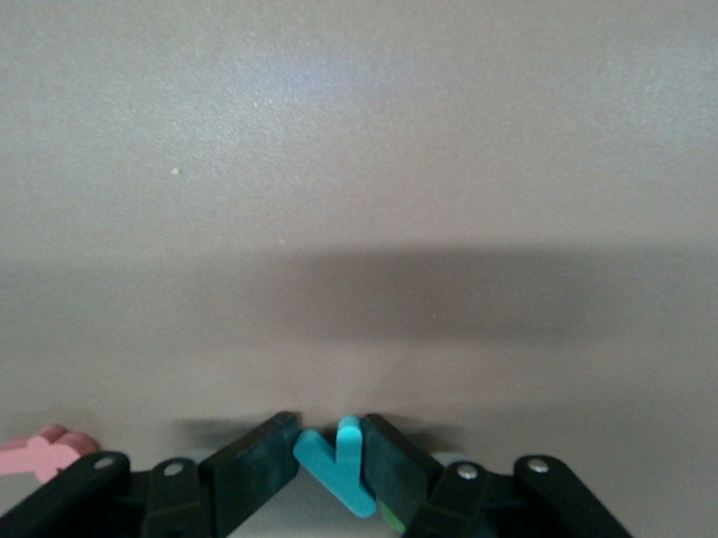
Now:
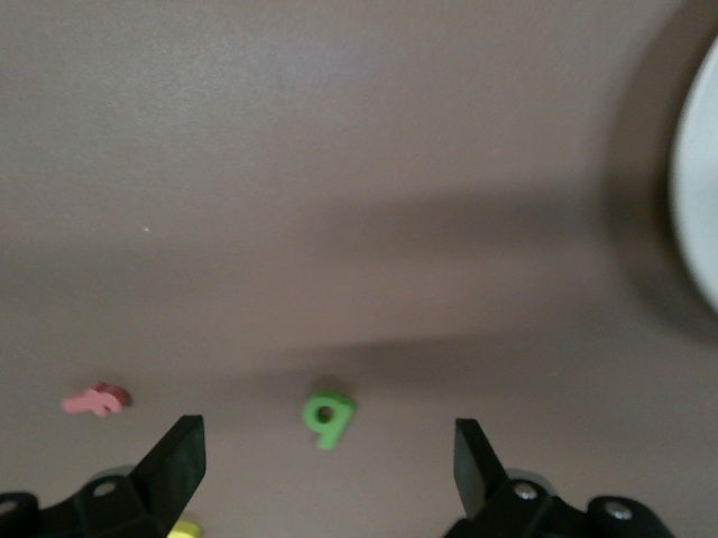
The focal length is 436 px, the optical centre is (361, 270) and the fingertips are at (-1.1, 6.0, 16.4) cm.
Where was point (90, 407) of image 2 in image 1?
[32, 468]
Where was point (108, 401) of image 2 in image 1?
[63, 459]
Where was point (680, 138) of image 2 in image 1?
out of view
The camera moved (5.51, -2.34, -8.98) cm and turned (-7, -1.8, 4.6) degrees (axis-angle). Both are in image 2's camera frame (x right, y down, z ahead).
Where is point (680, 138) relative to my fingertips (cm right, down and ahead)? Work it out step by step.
Same point in image 1: out of view, so can't triangulate
Depth ≈ 17.2 cm
Right of the camera = (x − centre x) × depth ÷ focal length = (680 − 361) × 17.2 ÷ 436 = 12.6 cm
Down from the camera = (y − centre y) × depth ÷ focal length = (138 − 270) × 17.2 ÷ 436 = -5.2 cm
From the fingertips = (right, down, depth) − fingertips = (12.6, -5.2, 17.2) − (-1.1, 6.0, 16.4) = (13.7, -11.2, 0.8) cm
Is that point where the fingertips would close? no
